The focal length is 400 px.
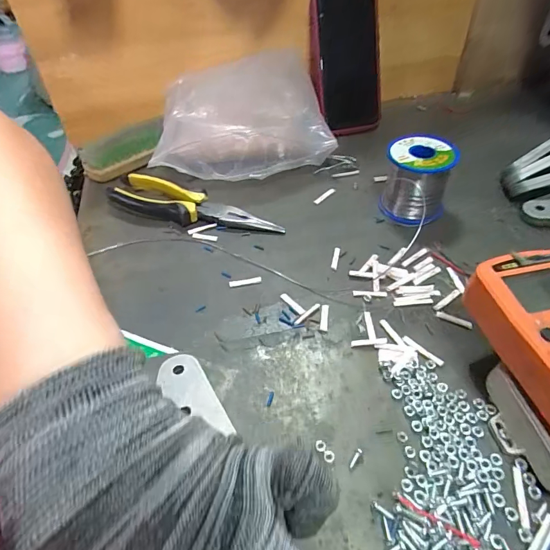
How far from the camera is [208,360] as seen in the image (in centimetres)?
30.5

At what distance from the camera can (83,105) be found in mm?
522

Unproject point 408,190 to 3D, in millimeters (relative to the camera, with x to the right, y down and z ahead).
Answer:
(133, -84, 401)

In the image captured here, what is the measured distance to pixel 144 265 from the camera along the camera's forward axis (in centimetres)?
38.4

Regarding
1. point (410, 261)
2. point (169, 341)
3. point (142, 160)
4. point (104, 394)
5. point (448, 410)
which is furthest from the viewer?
point (142, 160)

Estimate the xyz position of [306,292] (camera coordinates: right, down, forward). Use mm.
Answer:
(28, 15, 351)

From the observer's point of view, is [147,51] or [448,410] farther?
[147,51]

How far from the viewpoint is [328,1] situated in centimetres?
49.4

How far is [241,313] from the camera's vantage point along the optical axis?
338 mm

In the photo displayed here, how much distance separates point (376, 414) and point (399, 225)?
210 millimetres

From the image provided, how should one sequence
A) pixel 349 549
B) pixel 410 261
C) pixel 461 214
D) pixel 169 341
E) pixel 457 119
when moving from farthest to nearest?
pixel 457 119
pixel 461 214
pixel 410 261
pixel 169 341
pixel 349 549

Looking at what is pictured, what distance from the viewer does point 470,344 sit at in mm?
306

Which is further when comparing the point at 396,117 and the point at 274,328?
the point at 396,117

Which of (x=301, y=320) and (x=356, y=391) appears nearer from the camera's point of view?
(x=356, y=391)

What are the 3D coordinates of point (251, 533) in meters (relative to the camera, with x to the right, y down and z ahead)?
(-0.008, 0.087, 0.135)

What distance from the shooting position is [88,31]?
46.0 cm

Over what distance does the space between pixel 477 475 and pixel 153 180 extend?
0.40 meters

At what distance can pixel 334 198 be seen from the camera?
450 millimetres

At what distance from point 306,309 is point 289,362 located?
54 millimetres

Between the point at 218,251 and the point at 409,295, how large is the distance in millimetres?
182

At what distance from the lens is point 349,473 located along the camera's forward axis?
0.25m

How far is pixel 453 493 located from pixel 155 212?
356 millimetres

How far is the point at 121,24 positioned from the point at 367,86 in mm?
321
